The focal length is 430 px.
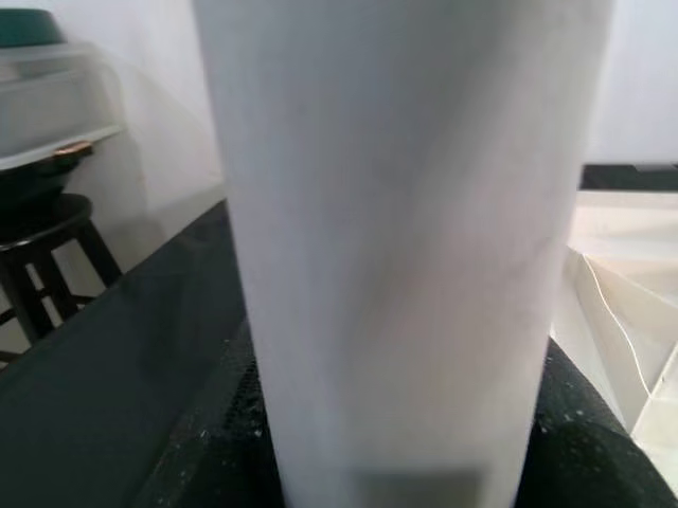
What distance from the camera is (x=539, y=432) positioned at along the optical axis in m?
0.060

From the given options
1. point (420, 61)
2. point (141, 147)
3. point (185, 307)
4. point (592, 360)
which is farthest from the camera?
point (141, 147)

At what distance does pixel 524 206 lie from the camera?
49 millimetres

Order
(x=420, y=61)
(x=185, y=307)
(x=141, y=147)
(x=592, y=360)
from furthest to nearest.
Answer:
(x=141, y=147)
(x=185, y=307)
(x=592, y=360)
(x=420, y=61)

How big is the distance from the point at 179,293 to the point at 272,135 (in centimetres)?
38.4

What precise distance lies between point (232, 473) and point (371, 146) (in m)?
0.046

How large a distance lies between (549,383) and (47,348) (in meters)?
0.393

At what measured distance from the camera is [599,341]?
0.284 m

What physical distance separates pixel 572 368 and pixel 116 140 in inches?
35.62

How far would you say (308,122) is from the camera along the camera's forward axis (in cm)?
4.7

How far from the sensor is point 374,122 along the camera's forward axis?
4.6 cm

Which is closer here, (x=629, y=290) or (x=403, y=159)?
(x=403, y=159)

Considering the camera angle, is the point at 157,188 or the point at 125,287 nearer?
the point at 125,287

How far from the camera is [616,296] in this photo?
0.305 m

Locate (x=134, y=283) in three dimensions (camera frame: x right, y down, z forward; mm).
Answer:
(-203, 32, 426)

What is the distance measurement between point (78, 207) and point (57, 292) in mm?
180

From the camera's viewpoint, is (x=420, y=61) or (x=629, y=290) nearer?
(x=420, y=61)

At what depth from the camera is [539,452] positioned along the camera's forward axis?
6.1 cm

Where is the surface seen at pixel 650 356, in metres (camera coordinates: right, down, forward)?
(0.190, 0.064, 0.259)

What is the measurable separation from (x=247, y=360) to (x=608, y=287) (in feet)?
1.053

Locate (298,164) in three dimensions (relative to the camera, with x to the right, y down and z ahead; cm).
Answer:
(-0.5, -1.0, 5.0)

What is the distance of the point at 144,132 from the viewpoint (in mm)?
805

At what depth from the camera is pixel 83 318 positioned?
37.9 centimetres
